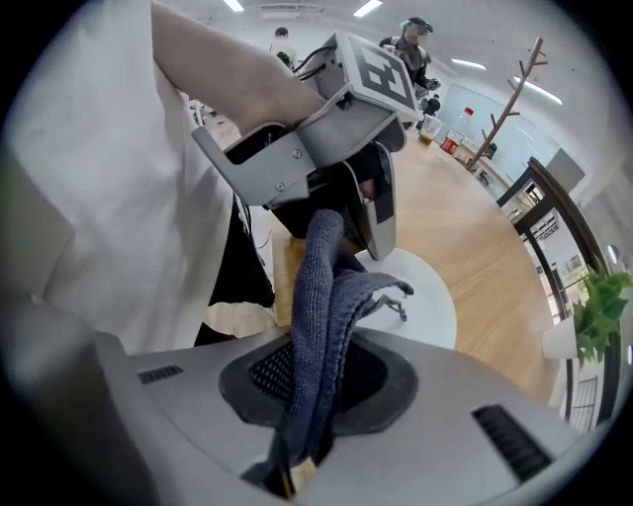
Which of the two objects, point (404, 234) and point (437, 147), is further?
point (437, 147)

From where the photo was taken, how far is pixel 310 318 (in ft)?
0.242

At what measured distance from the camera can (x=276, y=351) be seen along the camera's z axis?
2.61 inches

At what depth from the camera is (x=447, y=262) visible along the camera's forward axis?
183 mm

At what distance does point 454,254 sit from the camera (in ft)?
0.630

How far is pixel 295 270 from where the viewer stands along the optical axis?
0.155 m

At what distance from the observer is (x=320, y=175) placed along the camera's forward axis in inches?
4.98

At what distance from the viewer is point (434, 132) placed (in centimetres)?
44.9

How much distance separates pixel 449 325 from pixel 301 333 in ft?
0.550

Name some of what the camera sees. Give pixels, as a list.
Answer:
- cloth (326, 286)

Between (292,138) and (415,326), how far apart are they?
0.643ft

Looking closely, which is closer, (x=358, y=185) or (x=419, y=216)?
(x=358, y=185)

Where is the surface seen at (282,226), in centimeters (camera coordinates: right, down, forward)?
(-4.8, -3.2, 18.1)

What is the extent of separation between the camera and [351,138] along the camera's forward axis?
0.066m

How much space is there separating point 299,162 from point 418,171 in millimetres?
382

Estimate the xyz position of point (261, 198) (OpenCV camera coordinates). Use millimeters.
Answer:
(-35, -32, 83)

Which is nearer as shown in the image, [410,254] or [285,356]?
[285,356]

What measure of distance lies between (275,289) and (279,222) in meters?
0.085
